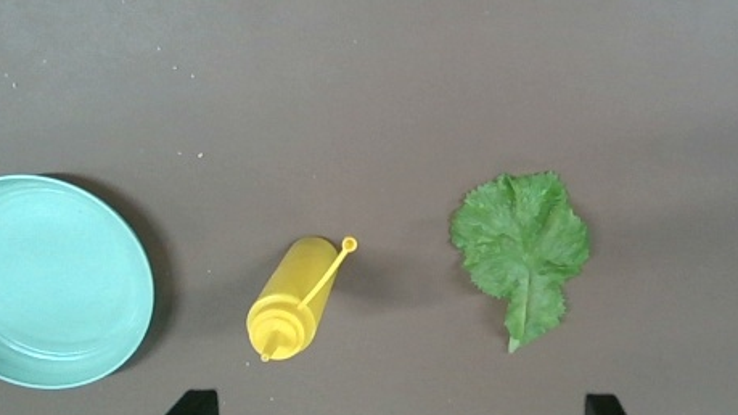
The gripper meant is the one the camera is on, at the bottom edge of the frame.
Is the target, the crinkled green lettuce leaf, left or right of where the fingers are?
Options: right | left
right
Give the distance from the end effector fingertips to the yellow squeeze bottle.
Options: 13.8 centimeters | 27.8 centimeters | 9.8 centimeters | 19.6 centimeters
27.8 centimeters
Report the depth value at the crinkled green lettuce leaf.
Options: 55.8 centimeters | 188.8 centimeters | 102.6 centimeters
55.8 centimeters
